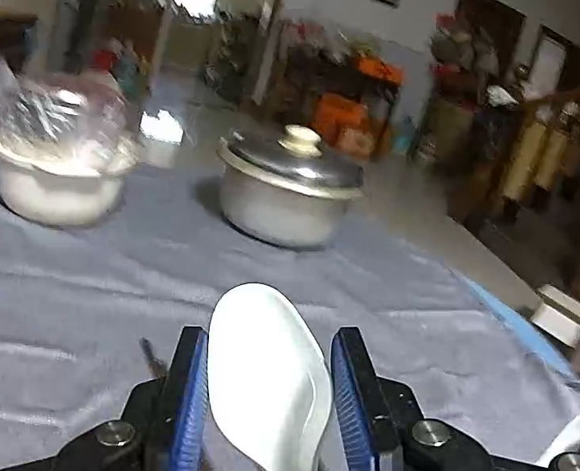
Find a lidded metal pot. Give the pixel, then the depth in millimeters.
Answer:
(286, 187), 581 millimeters

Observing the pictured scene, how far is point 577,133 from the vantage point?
3.13 m

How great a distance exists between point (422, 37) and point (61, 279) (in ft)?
16.50

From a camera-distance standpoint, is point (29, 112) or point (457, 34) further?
point (457, 34)

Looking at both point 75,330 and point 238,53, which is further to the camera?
point 238,53

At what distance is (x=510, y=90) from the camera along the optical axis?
2.99 m

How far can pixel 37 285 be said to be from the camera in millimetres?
394

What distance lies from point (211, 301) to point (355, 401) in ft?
1.26

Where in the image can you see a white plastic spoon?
(278, 378)

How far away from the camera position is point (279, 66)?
4507 mm

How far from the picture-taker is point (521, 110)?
295.9 cm

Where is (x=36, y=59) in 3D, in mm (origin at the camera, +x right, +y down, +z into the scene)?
(-1253, -867, 2083)

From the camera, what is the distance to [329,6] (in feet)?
14.47

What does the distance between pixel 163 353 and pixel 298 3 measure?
4.61 m

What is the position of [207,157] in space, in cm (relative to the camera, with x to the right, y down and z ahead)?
(-51.5, -48.7, 302.4)

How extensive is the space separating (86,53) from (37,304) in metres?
3.37

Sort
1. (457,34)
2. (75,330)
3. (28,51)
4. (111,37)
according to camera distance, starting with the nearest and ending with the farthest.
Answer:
(75,330)
(28,51)
(111,37)
(457,34)

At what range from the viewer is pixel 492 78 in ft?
16.50

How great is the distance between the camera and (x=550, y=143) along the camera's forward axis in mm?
3101
